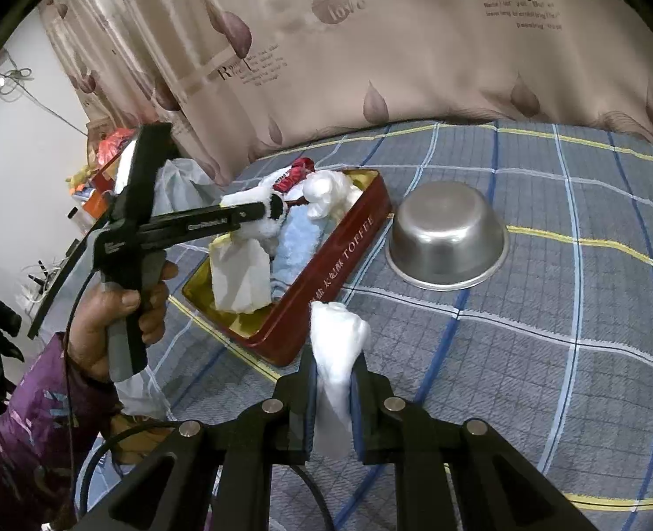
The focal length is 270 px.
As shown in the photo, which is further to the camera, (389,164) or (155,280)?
(389,164)

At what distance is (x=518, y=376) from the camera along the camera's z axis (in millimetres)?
138

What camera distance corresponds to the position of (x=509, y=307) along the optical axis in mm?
174

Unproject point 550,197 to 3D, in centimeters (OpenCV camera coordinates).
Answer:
(24.9, -8.2, 21.9)

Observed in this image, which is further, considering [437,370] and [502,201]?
[502,201]

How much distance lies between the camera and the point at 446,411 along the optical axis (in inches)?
5.75

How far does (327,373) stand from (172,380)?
27.1cm

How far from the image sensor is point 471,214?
0.661ft

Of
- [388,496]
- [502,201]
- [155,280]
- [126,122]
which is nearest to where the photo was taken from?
[388,496]

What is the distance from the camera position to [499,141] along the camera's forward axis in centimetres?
30.9

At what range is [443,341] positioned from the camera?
18.3 cm

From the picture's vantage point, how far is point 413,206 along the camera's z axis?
23.8cm

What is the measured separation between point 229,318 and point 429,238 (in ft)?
0.772

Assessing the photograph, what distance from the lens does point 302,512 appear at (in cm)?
13.0

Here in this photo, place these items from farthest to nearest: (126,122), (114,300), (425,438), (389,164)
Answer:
(126,122), (389,164), (114,300), (425,438)

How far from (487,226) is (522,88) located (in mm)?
303

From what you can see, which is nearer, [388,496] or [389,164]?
[388,496]

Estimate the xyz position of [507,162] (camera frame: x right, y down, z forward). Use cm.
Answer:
(23.8, -14.2, 28.3)

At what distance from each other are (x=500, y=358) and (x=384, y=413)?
0.134 m

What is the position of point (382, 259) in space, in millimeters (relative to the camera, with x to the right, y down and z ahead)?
(56, -7, 267)

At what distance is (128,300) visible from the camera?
0.551ft

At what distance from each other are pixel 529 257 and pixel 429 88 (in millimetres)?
342

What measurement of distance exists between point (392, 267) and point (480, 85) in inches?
13.97
